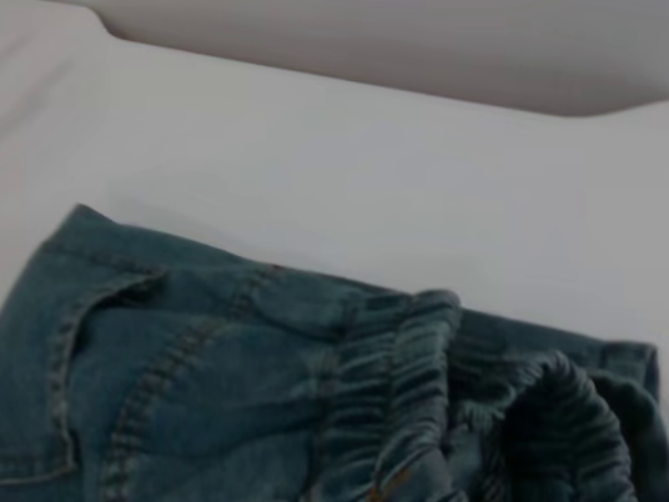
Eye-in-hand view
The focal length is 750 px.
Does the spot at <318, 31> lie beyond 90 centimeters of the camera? no
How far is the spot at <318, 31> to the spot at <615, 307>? 23.3 centimeters
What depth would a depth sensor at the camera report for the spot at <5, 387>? 30.1 centimeters
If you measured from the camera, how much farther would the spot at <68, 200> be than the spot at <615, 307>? 12.5 centimeters
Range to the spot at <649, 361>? 27.1 centimeters
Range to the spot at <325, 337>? 28.1 centimeters
